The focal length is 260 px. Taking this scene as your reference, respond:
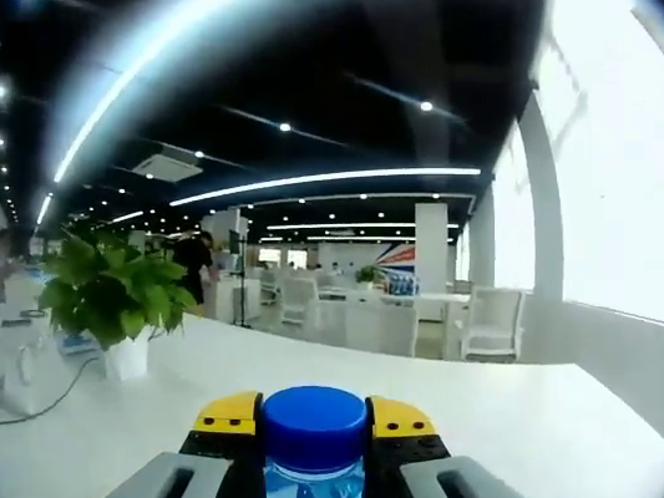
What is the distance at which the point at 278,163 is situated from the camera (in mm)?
3855

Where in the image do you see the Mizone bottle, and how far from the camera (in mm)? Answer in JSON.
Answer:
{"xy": [313, 466], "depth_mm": 66}

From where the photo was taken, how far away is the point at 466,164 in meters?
3.60

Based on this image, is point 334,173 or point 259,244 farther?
point 259,244

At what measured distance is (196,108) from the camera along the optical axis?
2.46 metres

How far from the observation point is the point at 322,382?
58.1 cm

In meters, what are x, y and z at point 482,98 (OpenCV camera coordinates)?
(1.695, -1.698, 2.243)

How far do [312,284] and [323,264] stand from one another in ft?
6.88

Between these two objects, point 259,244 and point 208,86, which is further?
point 259,244

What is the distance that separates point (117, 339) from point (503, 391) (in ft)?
2.81

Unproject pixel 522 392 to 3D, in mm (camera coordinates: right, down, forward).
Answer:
(475, 335, 446)

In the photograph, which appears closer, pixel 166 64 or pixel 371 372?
pixel 371 372

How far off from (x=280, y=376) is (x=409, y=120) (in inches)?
121.91

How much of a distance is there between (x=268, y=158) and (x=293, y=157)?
1.237ft

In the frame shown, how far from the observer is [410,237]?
4.77 m

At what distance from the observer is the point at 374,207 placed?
195.45 inches

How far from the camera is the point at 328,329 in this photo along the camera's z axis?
1.05 meters

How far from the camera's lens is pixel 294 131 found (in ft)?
10.16
